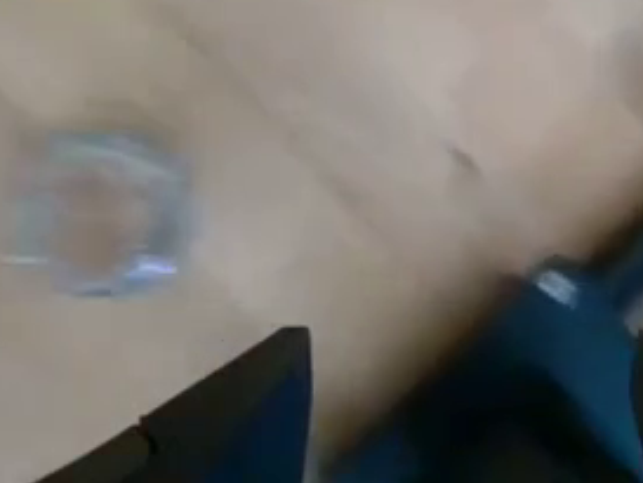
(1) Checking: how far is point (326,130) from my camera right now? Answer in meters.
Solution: ~0.237 meters.
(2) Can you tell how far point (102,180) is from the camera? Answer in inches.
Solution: ~9.0 inches.
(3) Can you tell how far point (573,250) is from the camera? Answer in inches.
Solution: ~10.5 inches.
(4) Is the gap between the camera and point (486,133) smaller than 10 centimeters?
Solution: Nope.
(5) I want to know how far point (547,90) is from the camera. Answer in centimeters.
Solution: ~24.8 centimeters.
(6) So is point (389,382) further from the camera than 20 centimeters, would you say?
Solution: Yep.
